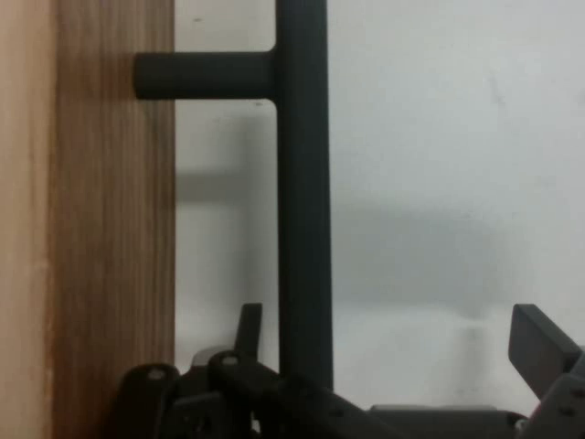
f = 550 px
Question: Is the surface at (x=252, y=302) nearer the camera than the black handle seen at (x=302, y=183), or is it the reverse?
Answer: The black handle seen at (x=302, y=183).

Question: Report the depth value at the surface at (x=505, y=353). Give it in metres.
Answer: 0.23 m.

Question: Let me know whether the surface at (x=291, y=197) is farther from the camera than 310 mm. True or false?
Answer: False.

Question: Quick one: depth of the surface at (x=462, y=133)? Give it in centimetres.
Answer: 24 cm.

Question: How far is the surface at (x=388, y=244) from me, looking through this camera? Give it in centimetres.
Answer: 23 cm.

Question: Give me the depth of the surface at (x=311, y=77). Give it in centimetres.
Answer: 14 cm.

